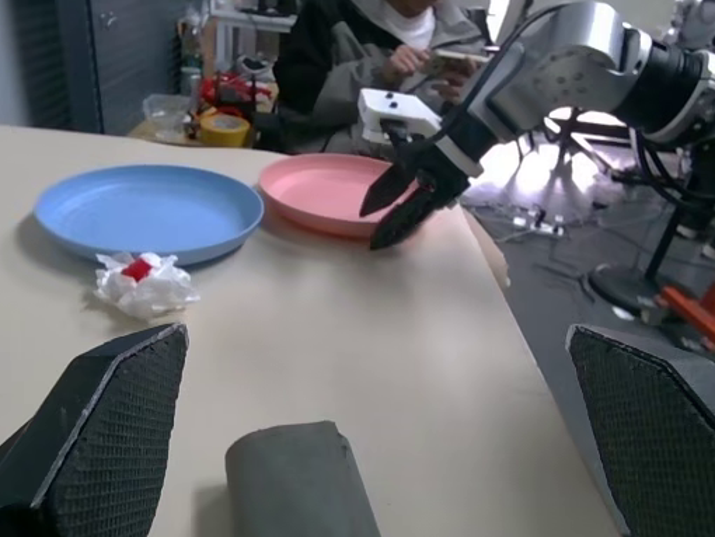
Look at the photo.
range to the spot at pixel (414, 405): 0.329m.
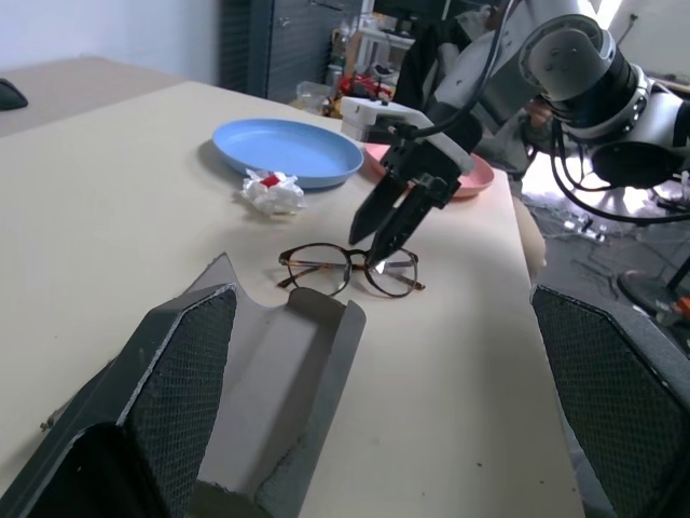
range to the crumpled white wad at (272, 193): 0.410m.
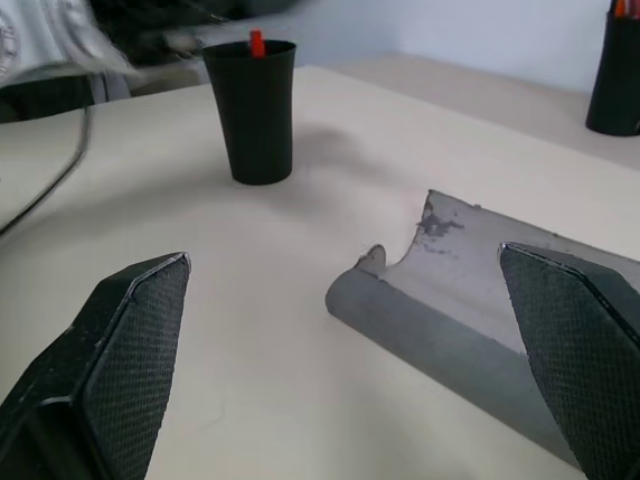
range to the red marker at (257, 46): 0.372m.
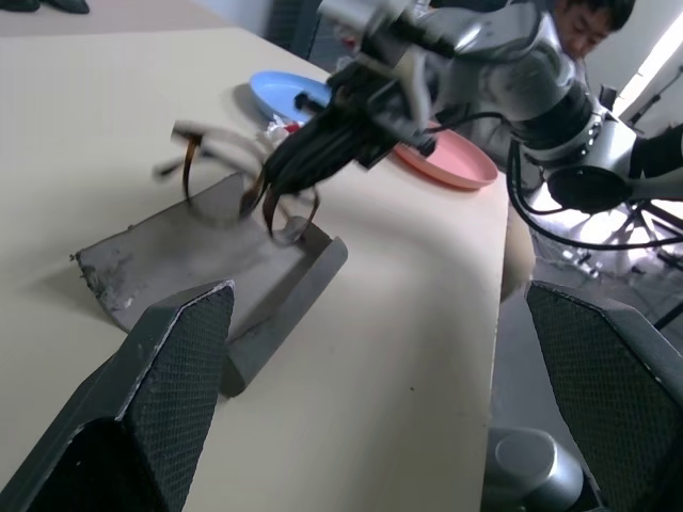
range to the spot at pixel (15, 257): 0.248m.
